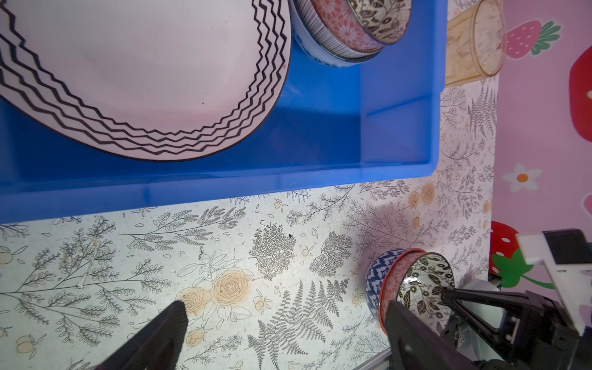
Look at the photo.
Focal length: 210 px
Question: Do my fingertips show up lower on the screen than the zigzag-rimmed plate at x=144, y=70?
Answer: Yes.

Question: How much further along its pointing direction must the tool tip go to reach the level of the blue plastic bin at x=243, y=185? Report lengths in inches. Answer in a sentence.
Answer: The remaining forward travel before the fingers are even with the blue plastic bin at x=243, y=185 is 2.2 in.

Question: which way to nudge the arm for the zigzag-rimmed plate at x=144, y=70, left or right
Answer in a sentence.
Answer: From the hand's current position, the zigzag-rimmed plate at x=144, y=70 is to the left.

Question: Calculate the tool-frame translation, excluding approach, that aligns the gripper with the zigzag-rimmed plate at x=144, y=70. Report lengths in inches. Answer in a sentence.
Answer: To line the gripper up with the zigzag-rimmed plate at x=144, y=70 in its own frame, it should move 4.4 in to the left and 3.8 in up.

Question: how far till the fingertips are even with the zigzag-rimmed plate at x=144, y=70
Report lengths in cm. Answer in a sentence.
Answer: Counting only the direction the gripper points, the zigzag-rimmed plate at x=144, y=70 is ahead of the jaw tips by 12.8 cm.

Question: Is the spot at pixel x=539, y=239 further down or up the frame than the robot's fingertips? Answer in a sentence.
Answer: In the frame, the spot at pixel x=539, y=239 appears further up.

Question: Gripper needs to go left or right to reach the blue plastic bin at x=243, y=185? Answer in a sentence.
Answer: Relative to my fingers, the blue plastic bin at x=243, y=185 is on my left.

